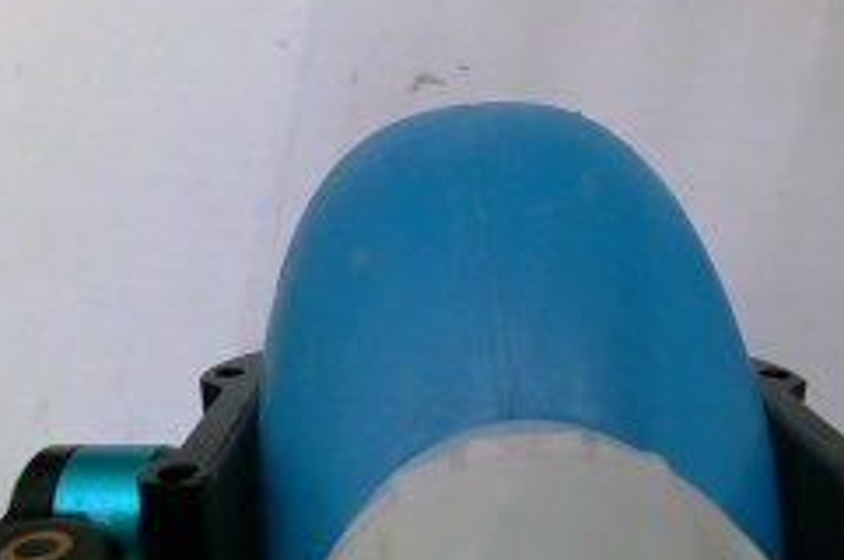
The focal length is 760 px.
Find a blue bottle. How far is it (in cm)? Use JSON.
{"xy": [509, 323], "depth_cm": 8.0}
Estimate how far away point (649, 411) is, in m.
0.08
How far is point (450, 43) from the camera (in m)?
0.34
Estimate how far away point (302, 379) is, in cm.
8.7
